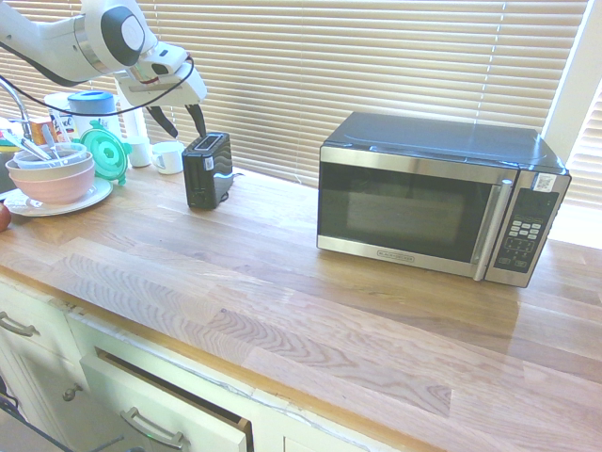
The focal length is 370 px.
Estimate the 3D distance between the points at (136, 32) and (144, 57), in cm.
7.4
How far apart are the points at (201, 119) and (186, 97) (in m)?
0.074
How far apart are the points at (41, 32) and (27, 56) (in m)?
0.048
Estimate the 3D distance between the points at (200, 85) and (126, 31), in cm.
17.4
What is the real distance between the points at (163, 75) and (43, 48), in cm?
19.6
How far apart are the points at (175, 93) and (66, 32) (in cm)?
21.7
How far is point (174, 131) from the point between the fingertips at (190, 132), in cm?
4.1
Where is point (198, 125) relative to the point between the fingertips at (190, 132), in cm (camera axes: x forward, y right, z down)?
-4.6, 3.3, -0.3
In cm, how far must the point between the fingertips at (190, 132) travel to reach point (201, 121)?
6.2
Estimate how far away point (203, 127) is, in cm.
86.1
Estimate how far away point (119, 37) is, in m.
0.602
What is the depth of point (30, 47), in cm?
58.1
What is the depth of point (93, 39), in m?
0.592
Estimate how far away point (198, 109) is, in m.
0.828
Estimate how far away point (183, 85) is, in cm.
75.3
